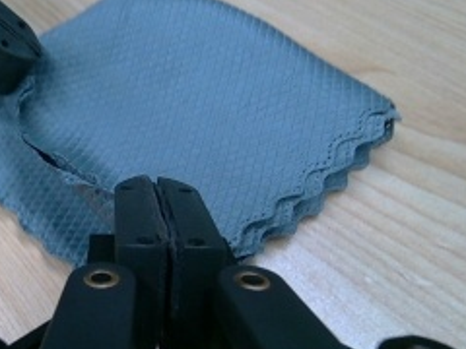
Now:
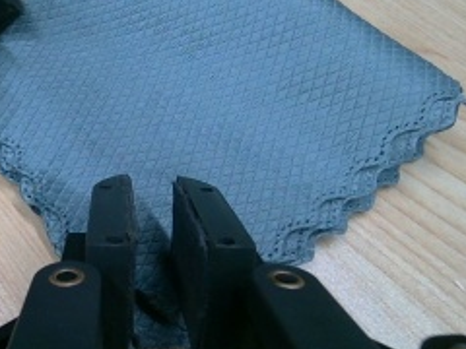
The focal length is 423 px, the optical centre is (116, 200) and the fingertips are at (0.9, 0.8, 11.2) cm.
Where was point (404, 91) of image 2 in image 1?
[344, 107]
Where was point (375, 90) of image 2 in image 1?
[320, 106]
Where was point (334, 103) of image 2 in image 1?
[287, 117]
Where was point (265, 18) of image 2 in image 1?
[226, 51]
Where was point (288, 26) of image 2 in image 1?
[245, 56]
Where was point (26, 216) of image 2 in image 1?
[21, 239]
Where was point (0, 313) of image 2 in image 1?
[0, 320]
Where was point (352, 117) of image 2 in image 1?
[302, 128]
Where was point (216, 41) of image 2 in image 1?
[186, 71]
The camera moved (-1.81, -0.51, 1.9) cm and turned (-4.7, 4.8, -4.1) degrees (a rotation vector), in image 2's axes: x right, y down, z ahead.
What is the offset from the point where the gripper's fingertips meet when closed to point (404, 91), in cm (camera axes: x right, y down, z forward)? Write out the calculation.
Match in image 1: (344, 107)
Lens distortion: small
Corrected for the turn = (344, 107) rotated by (4.7, -4.8, 4.1) degrees = (311, 90)
Disparity in x = 311 - 404 = -93 px
Pixels from centre = 311 - 116 = 195 px
Depth = (focal length · move right - pixels from centre · move ahead) / disparity = (423 · (-1.81) - 195 · 1.9) / (-93) = (-765.63 - 370.5) / (-93) = -1136.13 / (-93) = 12.2 cm
Right of the camera = (x - centre x) · depth / focal length = (404 - 116) · 12.2 / 423 = 8.3 cm
Down from the camera = (y - centre y) · depth / focal length = (91 - 200) · 12.2 / 423 = -3.1 cm
From the fingertips = (right, down, depth) - fingertips = (8.3, -3.1, 12.2) - (0.9, 0.8, 11.2) = (7.4, -3.9, 1.0) cm
Between the fingers? no
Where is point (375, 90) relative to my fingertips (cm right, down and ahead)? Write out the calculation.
Match in image 1: (320, 106)
Lens distortion: small
Corrected for the turn = (320, 106) rotated by (4.7, -4.8, 4.1) degrees = (289, 87)
Disparity in x = 289 - 375 = -86 px
Pixels from centre = 289 - 116 = 173 px
Depth = (focal length · move right - pixels from centre · move ahead) / disparity = (423 · (-1.81) - 173 · 1.9) / (-86) = (-765.63 - 328.7) / (-86) = -1094.33 / (-86) = 12.7 cm
Right of the camera = (x - centre x) · depth / focal length = (375 - 116) · 12.7 / 423 = 7.8 cm
Down from the camera = (y - centre y) · depth / focal length = (90 - 200) · 12.7 / 423 = -3.3 cm
From the fingertips = (right, down, depth) - fingertips = (7.8, -3.3, 12.7) - (0.9, 0.8, 11.2) = (6.9, -4.1, 1.5) cm
Between the fingers? no
